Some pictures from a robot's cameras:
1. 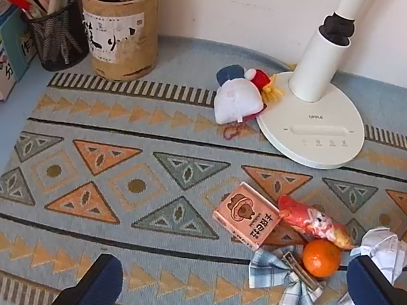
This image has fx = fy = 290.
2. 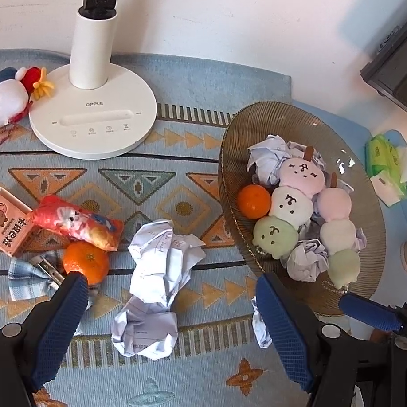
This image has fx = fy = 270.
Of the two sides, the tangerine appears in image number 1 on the right.
